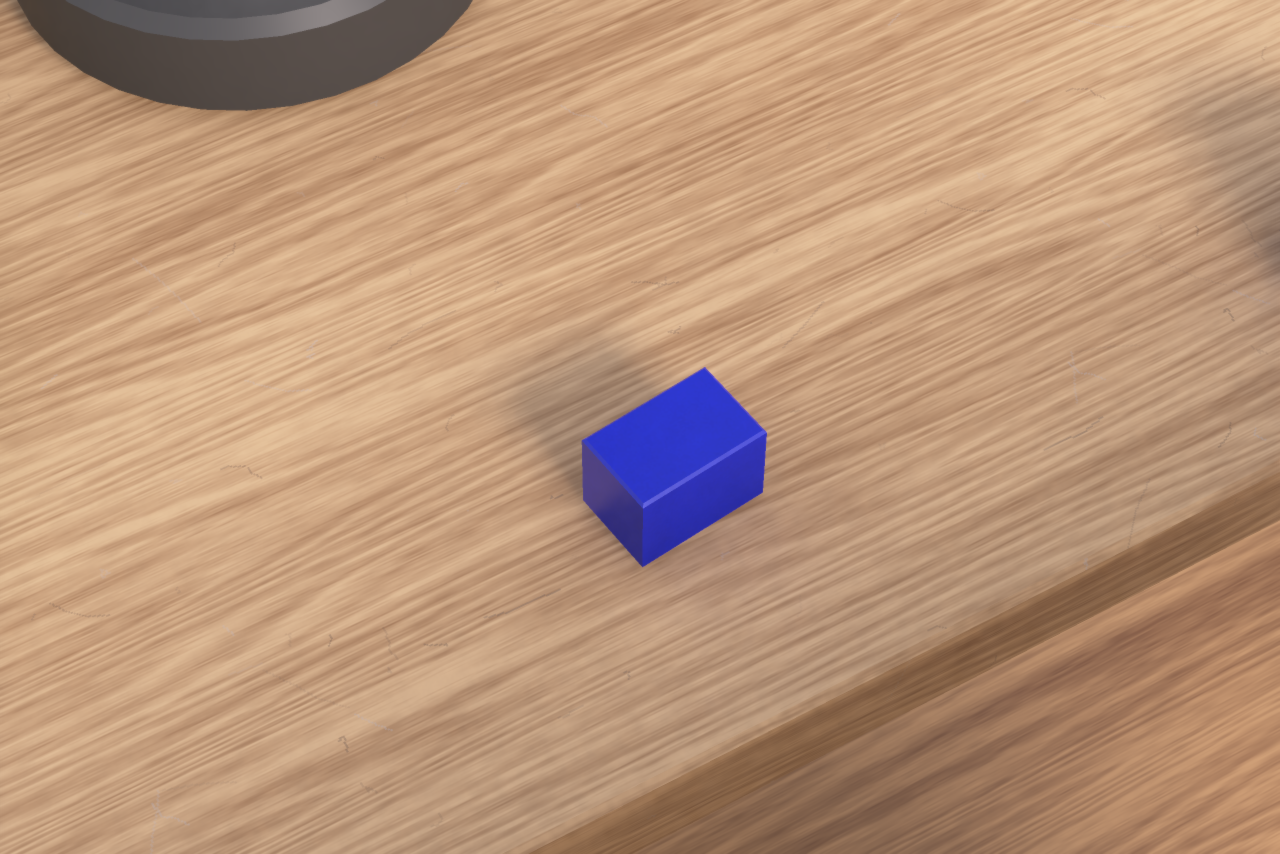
d(the block at pixel column 673, row 466, the point at column 615, row 124):
13.4cm
the point at column 249, row 810 depth:
64.2cm
the block at pixel column 673, row 466 depth value:
66.5cm
the point at column 1218, row 443 → the point at column 675, row 9 length:
19.9cm
the point at column 352, row 169 to the point at column 249, row 810 straight line:
19.1cm
the point at column 326, row 666 depth from viewpoint:
66.4cm
